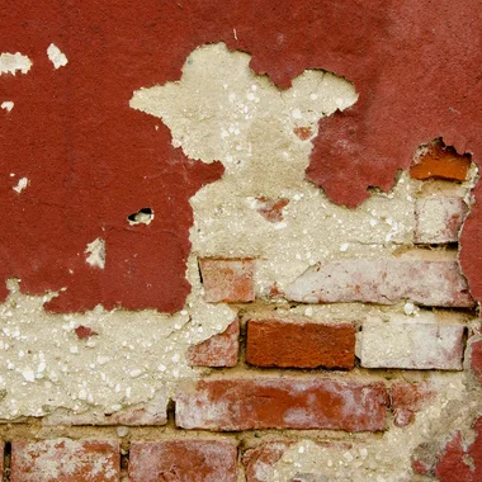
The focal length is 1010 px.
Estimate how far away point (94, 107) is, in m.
1.039
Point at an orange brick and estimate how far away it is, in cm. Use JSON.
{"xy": [299, 344], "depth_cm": 107.8}
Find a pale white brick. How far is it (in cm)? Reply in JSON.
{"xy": [383, 283], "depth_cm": 107.5}
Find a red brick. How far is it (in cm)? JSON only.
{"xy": [282, 406], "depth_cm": 108.1}
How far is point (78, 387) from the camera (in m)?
1.076
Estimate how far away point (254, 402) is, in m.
1.080
